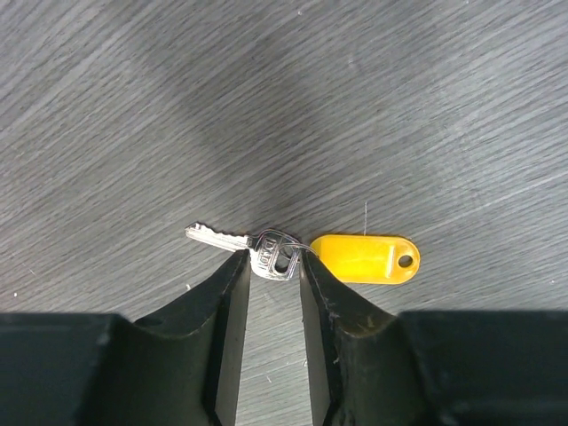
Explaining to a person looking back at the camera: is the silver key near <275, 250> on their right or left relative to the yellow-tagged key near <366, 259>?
right

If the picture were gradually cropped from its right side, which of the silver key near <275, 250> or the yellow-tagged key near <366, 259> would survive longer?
the silver key

